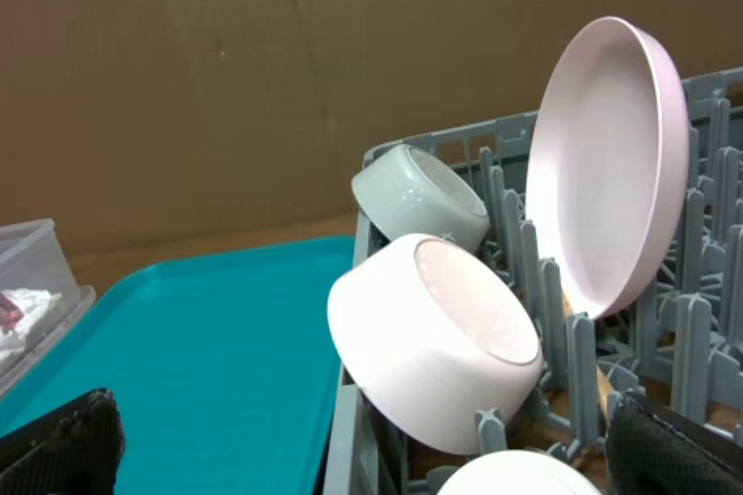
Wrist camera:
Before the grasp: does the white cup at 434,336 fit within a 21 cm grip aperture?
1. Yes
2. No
1
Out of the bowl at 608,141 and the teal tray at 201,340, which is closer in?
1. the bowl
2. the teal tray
1
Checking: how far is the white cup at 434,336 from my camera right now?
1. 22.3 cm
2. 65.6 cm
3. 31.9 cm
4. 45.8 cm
1
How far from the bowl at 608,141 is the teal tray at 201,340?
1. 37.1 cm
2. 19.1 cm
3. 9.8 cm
1
